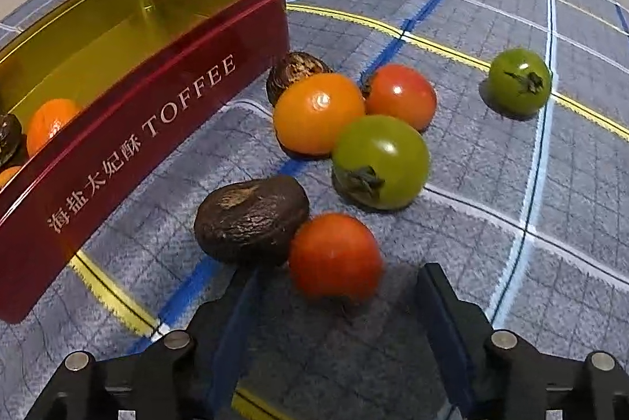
If the wrist camera were rolled a full turn about its viewing axis before the shot, which side of the lone green tomato at [521, 80] would the red tomato at [336, 256] appear on, left or right?
(A) left
(B) right
Answer:
A
Suppose the robot wants the lone green tomato at [521, 80] dead centre in its view. Should it rotate the camera right or left?
(A) right
(B) left
Answer:
A
To drag a selection box from the center of the lone green tomato at [521, 80] to the center of the brown fruit at [253, 219] in top-origin pixel coordinates, would the y displacement be positive or negative?
(A) positive
(B) negative
Answer:
A
Were the two exactly the same model, which would appear tinier in this gripper's view, the red tomato at [336, 256] or the lone green tomato at [521, 80]?
(A) the red tomato
(B) the lone green tomato
Answer:
B
If a photographer sorted just the red tomato at [336, 256] and the lone green tomato at [521, 80] into near and far layers, would the red tomato at [336, 256] go in the background or the foreground?
(A) the foreground
(B) the background
Answer:
A
Discarding the one that sits higher in the picture, which of the red tomato at [336, 256] or the lone green tomato at [521, 80] is kept?
(A) the red tomato
(B) the lone green tomato
Answer:
A
